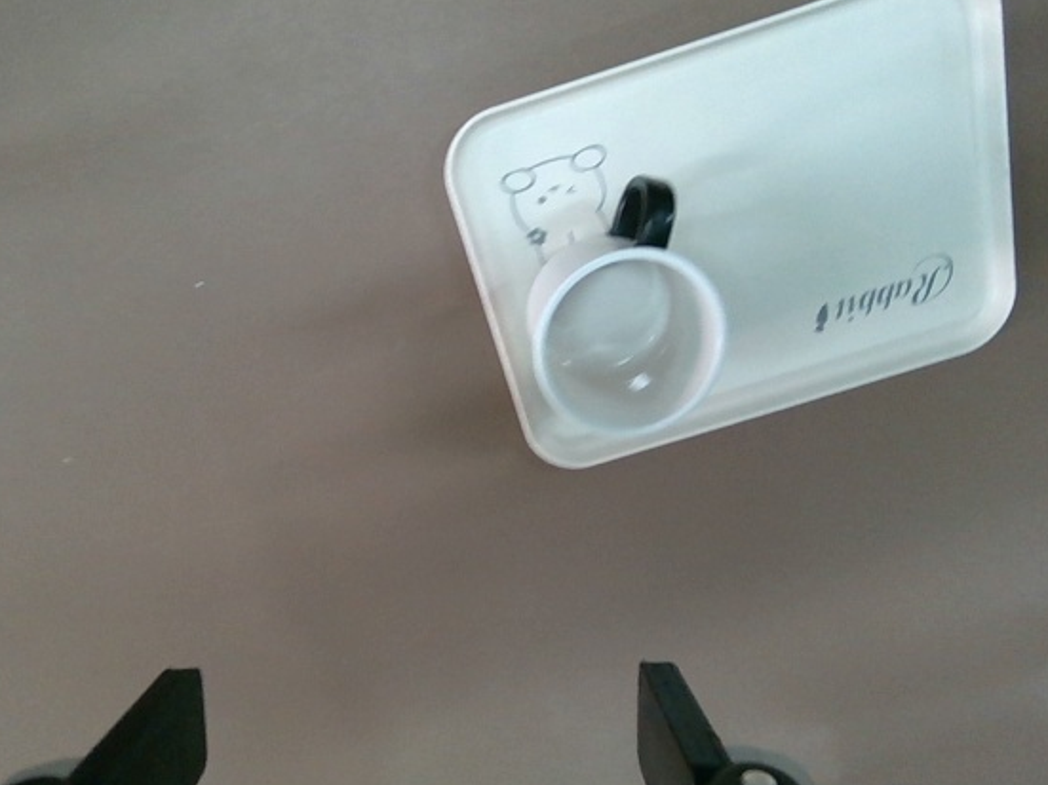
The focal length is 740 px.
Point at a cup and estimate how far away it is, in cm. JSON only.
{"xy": [624, 318], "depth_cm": 43.8}
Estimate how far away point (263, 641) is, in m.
0.511
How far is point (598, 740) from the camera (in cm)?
55.0
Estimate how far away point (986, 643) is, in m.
0.533
